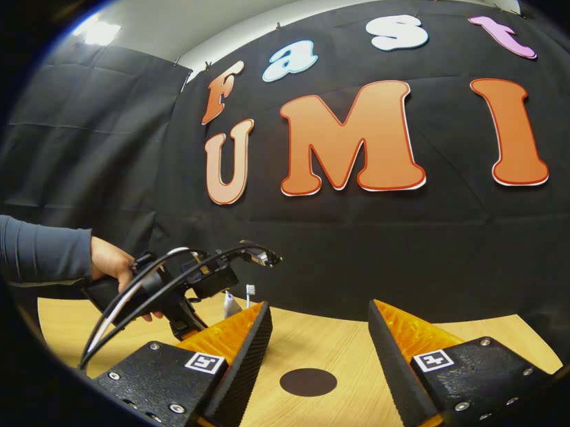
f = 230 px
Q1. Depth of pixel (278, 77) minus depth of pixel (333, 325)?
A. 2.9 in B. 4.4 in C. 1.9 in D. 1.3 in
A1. B

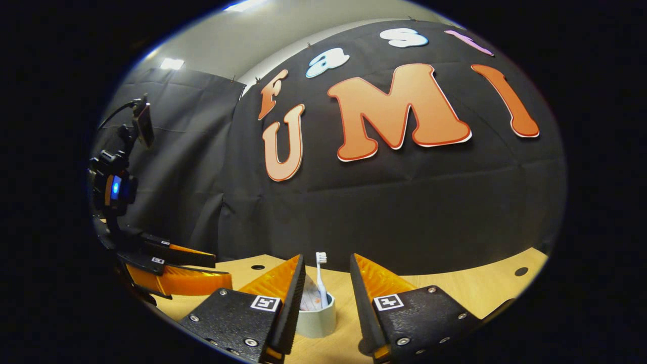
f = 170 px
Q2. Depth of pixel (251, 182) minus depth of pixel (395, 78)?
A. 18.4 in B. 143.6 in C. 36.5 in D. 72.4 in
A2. A

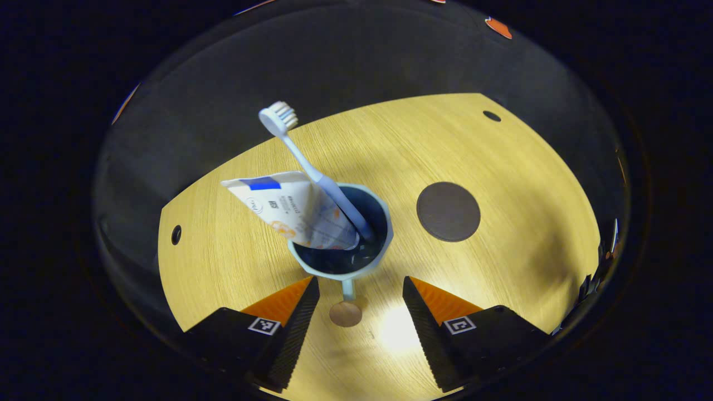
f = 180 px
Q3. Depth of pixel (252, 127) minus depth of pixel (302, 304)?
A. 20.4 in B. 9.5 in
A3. B

